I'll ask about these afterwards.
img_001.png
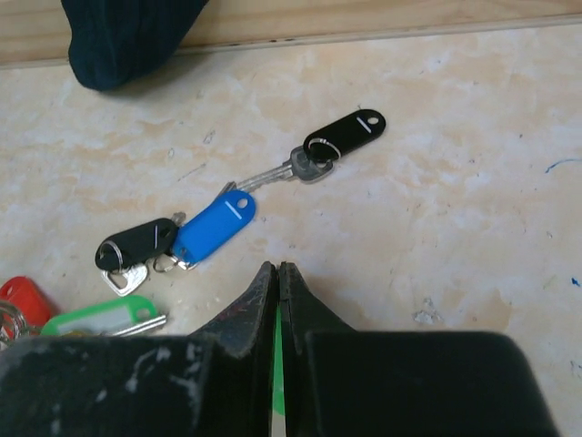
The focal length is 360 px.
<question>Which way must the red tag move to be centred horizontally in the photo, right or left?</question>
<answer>right</answer>
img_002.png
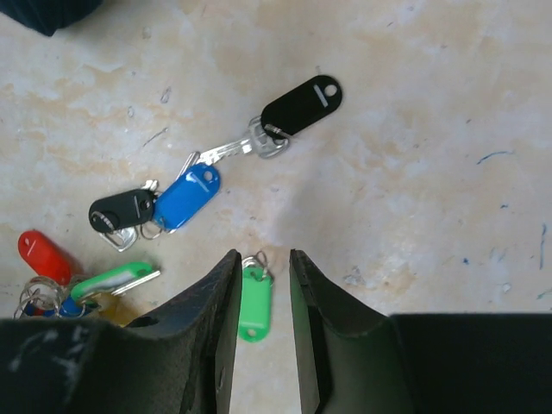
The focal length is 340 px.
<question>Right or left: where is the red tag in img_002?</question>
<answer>left</answer>
